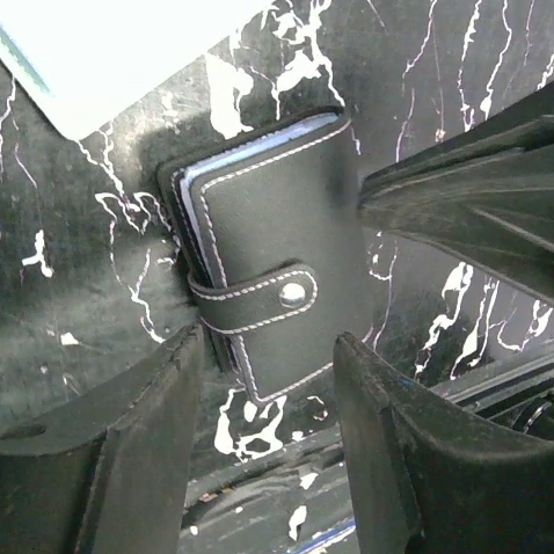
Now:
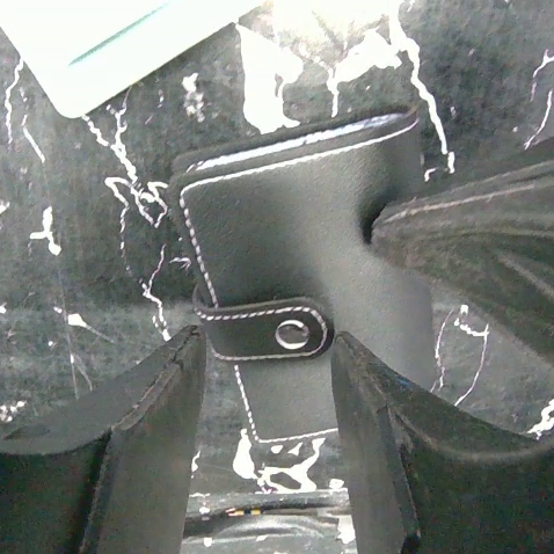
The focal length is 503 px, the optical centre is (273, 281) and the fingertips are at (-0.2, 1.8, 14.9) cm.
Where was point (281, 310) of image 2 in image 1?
[283, 277]
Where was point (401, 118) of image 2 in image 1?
[338, 116]
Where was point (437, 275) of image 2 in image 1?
[415, 230]
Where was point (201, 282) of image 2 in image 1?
[208, 269]
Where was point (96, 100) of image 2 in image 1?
[98, 122]
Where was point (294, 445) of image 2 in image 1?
[265, 407]
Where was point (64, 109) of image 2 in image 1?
[67, 133]
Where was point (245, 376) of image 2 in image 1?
[249, 345]
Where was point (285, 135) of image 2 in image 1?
[250, 137]
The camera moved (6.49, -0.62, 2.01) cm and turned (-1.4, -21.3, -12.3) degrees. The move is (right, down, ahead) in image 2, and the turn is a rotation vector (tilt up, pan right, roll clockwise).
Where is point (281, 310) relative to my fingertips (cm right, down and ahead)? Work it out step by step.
In image 1: (283, 277)
Lens distortion: small
Corrected for the turn = (283, 277) rotated by (1.4, 21.3, 12.3) degrees = (481, 288)
Parallax in x = 481 - 281 = 200 px
Pixels from centre = 481 - 273 = 208 px
Depth = (focal length * move right - pixels from centre * move ahead) / parallax = (503 * 6.49 - 208 * 2.01) / 200 = (3264.47 - 418.08) / 200 = 2846.39 / 200 = 14.2 cm
Right of the camera = (x - centre x) * depth / focal length = (281 - 273) * 14.2 / 503 = 0.2 cm
Down from the camera = (y - centre y) * depth / focal length = (310 - 281) * 14.2 / 503 = 0.8 cm
Offset = (right, down, depth) - fingertips = (0.2, 0.8, 14.2) - (-0.2, 1.8, 14.9) = (0.4, -1.0, -0.7) cm
Between the fingers? maybe
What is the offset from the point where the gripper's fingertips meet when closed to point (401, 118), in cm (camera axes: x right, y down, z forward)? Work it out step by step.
In image 1: (338, 116)
Lens distortion: small
Corrected for the turn = (338, 116) rotated by (1.4, 21.3, 12.3) degrees = (591, 120)
Parallax in x = 591 - 401 = 190 px
Pixels from centre = 591 - 273 = 318 px
Depth = (focal length * move right - pixels from centre * move ahead) / parallax = (503 * 6.49 - 318 * 2.01) / 190 = (3264.47 - 639.18) / 190 = 2625.29 / 190 = 13.8 cm
Right of the camera = (x - centre x) * depth / focal length = (401 - 273) * 13.8 / 503 = 3.5 cm
Down from the camera = (y - centre y) * depth / focal length = (118 - 281) * 13.8 / 503 = -4.5 cm
Offset = (right, down, depth) - fingertips = (3.5, -4.5, 13.8) - (-0.2, 1.8, 14.9) = (3.7, -6.3, -1.1) cm
Between the fingers? no
